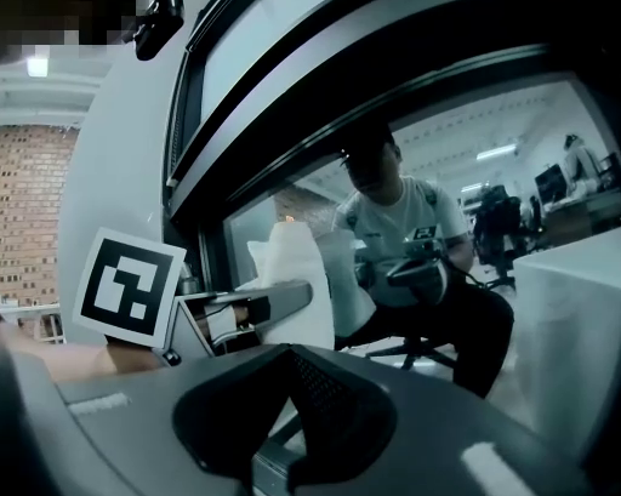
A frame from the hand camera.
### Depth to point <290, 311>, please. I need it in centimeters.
Point <290, 311> is at a depth of 15.6 cm.

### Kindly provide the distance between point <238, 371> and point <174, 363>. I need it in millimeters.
Point <238, 371> and point <174, 363> are 60 mm apart.

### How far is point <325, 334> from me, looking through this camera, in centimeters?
Point <325, 334> is at a depth of 18.7 cm.

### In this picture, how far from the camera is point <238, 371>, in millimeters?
Seen from the camera, point <238, 371> lies at a depth of 62 mm.

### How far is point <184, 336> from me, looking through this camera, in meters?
The distance between the lens and point <184, 336> is 0.089 m.

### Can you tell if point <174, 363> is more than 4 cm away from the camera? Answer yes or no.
yes

